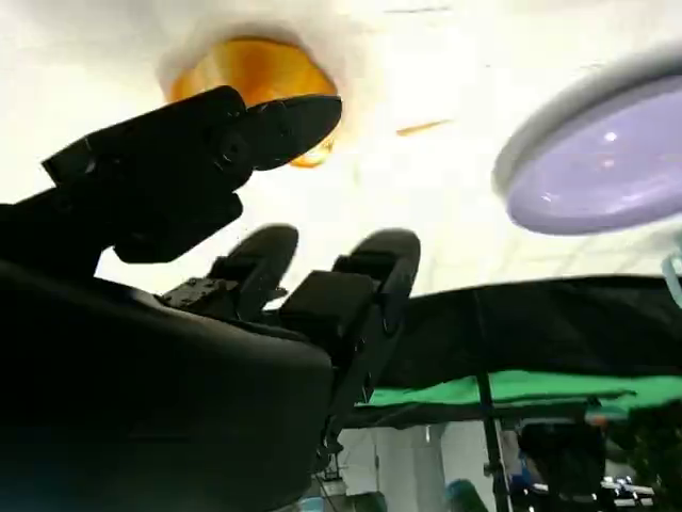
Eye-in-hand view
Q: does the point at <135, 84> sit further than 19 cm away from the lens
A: yes
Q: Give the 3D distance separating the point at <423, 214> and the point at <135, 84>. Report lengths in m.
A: Estimated: 0.265 m.
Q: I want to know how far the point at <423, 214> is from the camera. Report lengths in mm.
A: Maybe 406 mm.
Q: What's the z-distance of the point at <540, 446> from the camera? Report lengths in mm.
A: 3030 mm, roughly.
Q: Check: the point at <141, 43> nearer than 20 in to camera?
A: yes
